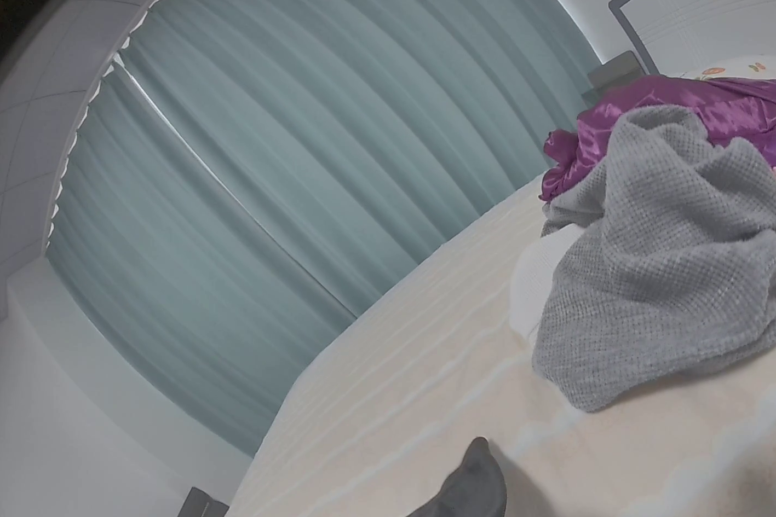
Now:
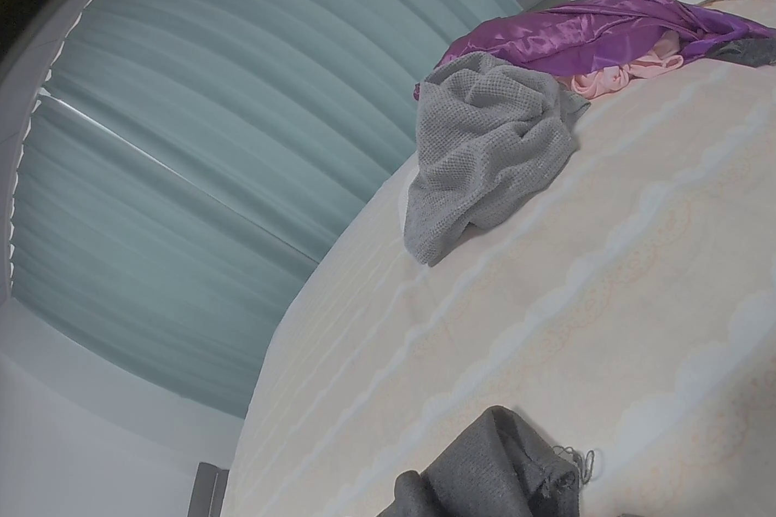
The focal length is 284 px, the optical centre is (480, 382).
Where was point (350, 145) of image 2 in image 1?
[410, 202]
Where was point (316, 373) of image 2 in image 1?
[354, 495]
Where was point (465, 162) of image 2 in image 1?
[710, 274]
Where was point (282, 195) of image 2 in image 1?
[333, 239]
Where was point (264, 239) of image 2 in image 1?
[306, 280]
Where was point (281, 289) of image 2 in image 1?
[314, 335]
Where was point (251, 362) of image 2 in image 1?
[268, 401]
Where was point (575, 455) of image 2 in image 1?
out of view
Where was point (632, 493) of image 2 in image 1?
out of view
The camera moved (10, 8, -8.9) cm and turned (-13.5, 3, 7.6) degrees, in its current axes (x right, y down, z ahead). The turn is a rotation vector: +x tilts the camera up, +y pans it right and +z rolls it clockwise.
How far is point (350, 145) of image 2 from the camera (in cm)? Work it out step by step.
In image 1: (410, 202)
Lens distortion: too large to triangulate
Depth ≈ 94.4 cm
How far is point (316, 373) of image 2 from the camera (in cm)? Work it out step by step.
In image 1: (354, 495)
Lens distortion: too large to triangulate
Depth ≈ 36.5 cm
